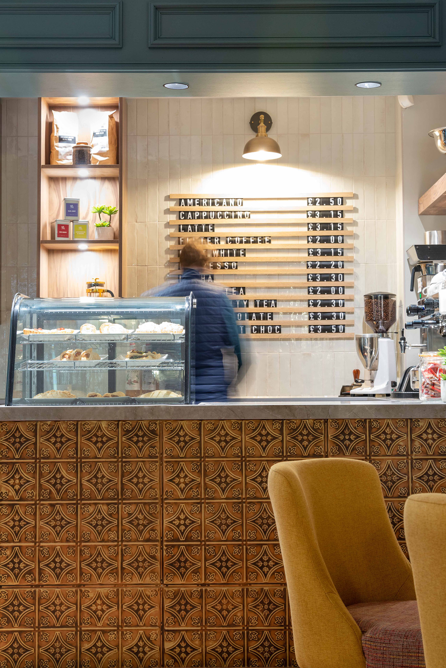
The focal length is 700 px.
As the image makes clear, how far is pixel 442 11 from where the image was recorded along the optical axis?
2912mm

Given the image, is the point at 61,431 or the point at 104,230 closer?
the point at 61,431

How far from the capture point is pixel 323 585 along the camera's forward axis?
175 centimetres

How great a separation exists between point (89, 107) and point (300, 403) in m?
3.24

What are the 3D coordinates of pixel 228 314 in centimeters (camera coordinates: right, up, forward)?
(3, 10, 357)

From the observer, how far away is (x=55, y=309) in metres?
2.98

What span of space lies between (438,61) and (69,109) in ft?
9.81

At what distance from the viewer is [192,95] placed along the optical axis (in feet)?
10.5

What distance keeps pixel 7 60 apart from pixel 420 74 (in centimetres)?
174

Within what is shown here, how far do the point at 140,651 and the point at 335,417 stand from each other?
3.86ft

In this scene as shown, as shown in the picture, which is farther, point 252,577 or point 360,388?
point 360,388

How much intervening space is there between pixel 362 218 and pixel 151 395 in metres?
3.05

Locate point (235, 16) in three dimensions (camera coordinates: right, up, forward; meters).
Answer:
(0.05, 1.33, 2.90)

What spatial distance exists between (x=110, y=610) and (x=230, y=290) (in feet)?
9.79

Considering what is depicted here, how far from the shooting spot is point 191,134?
17.6 ft

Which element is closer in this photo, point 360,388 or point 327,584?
point 327,584

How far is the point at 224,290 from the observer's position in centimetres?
368

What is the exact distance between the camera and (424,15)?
291 centimetres

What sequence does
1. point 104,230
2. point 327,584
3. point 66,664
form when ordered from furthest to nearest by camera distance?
1. point 104,230
2. point 66,664
3. point 327,584

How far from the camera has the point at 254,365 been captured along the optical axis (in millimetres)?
5320

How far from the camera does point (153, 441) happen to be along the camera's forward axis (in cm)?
274

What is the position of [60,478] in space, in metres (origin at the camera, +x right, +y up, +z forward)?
(-0.64, -0.57, 2.75)

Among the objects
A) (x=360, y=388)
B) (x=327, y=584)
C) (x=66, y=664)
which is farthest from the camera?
(x=360, y=388)
